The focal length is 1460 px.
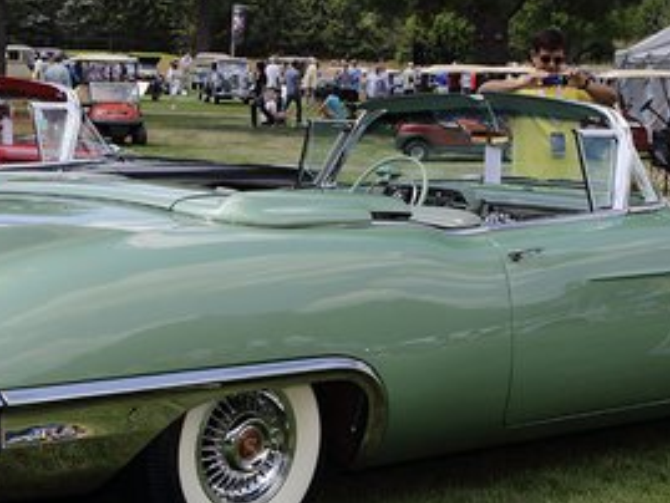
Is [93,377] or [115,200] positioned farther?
[115,200]

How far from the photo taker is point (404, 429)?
176 inches

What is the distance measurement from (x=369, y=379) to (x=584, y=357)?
98 cm

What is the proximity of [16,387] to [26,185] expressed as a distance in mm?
1916

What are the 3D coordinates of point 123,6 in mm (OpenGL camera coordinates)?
(-11420, 13244, -78009)

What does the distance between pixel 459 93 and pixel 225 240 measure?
1.91 metres

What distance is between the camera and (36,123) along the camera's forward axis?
28.0ft

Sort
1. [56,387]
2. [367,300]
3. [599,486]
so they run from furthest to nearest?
[599,486] > [367,300] > [56,387]

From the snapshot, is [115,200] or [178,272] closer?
[178,272]

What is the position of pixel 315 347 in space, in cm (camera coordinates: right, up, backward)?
(-6, -28, -419)

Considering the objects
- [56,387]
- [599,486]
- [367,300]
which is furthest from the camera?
[599,486]

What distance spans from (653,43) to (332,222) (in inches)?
997

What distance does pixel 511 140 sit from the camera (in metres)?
5.85

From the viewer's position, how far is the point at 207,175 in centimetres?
732

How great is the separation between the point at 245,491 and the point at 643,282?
1.76m

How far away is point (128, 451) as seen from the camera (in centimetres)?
383

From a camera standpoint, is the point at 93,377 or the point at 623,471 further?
the point at 623,471

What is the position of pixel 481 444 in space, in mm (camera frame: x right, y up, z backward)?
(480, -633, -4822)

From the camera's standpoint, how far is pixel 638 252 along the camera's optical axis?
5265 mm

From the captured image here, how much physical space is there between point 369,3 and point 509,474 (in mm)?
23276

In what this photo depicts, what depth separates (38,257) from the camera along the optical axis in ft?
12.6

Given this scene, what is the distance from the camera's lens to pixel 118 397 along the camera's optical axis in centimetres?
374

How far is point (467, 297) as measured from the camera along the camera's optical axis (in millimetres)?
4609
